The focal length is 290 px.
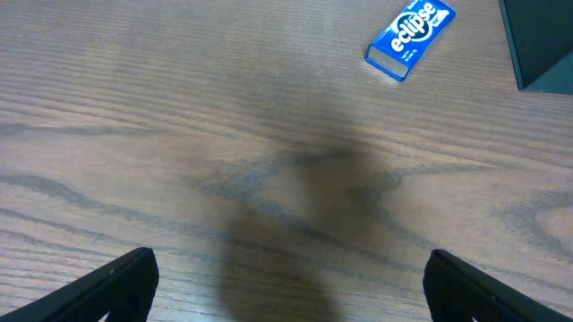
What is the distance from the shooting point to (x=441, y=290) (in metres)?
0.083

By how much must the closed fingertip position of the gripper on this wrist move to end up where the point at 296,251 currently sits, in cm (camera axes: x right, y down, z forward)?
(0.6, 2.6, 9.7)

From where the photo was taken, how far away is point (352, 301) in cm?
18.1

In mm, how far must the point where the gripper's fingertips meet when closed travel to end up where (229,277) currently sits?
107

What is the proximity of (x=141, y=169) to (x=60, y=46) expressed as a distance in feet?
0.488

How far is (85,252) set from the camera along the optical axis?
0.192 metres

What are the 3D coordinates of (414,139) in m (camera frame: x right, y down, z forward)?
(0.096, -0.017, 0.222)

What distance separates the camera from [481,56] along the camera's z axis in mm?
251

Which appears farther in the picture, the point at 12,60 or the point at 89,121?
the point at 12,60

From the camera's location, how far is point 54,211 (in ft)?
0.662

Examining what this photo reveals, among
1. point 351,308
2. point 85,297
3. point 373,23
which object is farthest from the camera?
point 373,23

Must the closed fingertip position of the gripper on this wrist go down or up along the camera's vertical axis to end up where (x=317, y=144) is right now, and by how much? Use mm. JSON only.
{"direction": "up", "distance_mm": 47}

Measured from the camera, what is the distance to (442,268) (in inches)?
3.25

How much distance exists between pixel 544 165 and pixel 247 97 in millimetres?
232

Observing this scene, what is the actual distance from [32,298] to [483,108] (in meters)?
0.347

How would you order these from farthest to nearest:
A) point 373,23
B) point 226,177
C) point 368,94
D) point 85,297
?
point 373,23, point 368,94, point 226,177, point 85,297

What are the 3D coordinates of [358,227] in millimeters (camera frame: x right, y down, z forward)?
(47, 45, 198)

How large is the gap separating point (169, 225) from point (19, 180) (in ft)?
0.393

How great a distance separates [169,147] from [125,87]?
0.071 metres

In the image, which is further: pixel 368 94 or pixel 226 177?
pixel 368 94

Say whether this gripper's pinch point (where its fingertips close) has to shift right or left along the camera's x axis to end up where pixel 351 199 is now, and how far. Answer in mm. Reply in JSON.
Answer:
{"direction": "right", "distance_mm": 45}

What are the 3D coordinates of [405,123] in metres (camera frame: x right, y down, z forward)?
(0.090, -0.030, 0.227)

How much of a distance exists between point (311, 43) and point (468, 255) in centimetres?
20.5

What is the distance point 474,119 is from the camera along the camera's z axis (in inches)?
8.98

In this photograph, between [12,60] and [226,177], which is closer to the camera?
[226,177]

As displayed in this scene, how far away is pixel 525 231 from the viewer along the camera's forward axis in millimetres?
196

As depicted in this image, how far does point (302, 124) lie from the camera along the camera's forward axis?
0.743ft
